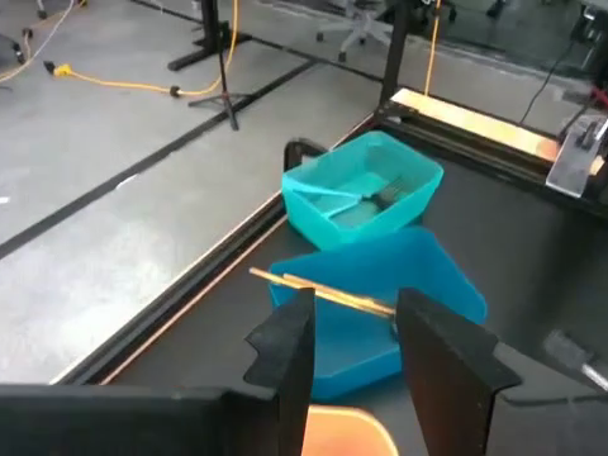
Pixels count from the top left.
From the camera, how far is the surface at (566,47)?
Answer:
3.21 metres.
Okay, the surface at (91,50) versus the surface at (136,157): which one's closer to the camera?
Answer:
The surface at (136,157).
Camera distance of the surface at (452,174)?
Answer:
0.63 metres.
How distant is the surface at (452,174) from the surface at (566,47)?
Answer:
3.48 metres.
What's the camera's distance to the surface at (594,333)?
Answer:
0.43 metres.
